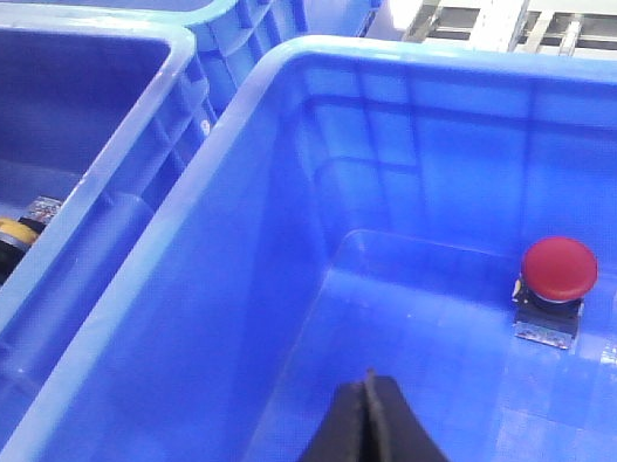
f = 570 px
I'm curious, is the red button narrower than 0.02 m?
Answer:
no
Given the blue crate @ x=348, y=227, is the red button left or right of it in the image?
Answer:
right
